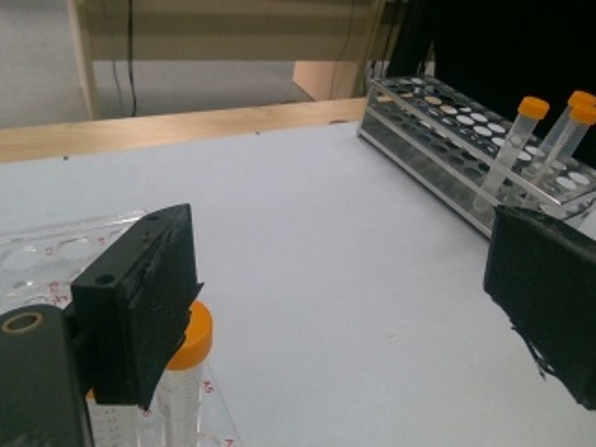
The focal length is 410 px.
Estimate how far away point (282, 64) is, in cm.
258.7
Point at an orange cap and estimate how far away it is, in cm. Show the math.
Position in the image: (190, 354)
Edges: (183, 369), (207, 310)
Size in pixels = √((207 - 183)² + (369 - 310)²) = 64 px
Physical size ≈ 1.9 cm
Distance = focal length × physical size / size in pixels = 410 × 1.9 / 64 = 12.2 cm
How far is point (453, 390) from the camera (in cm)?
26.1
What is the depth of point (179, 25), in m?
1.390
